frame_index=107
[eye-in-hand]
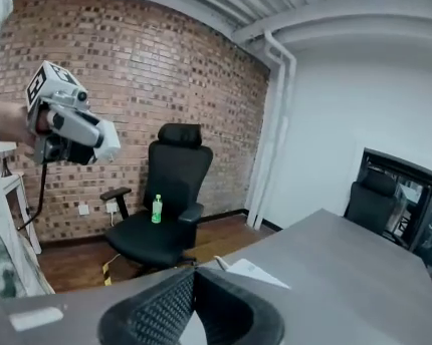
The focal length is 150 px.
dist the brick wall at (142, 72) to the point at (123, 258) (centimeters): 159
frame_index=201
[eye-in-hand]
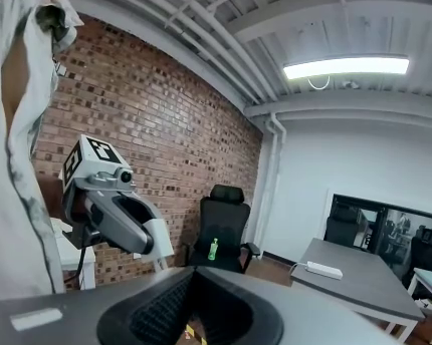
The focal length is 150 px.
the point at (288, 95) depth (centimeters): 237
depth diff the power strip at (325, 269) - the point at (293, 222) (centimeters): -159
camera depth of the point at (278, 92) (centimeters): 244
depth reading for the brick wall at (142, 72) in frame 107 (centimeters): 108
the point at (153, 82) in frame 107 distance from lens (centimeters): 116
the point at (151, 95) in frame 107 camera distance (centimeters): 118
